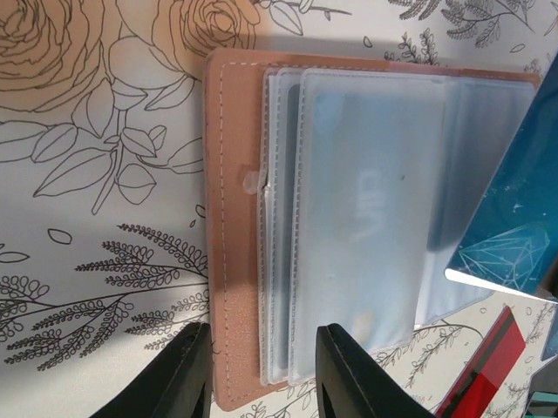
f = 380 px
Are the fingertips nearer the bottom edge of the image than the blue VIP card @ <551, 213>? Yes.
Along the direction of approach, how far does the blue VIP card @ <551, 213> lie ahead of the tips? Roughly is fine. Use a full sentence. Along where the gripper points, the separation between its tips and the blue VIP card @ <551, 213> is 0.04m.
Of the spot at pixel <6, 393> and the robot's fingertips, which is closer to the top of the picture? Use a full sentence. The robot's fingertips are closer to the top edge than the spot at pixel <6, 393>.
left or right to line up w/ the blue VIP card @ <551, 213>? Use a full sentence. The blue VIP card @ <551, 213> is positioned to the gripper's right.
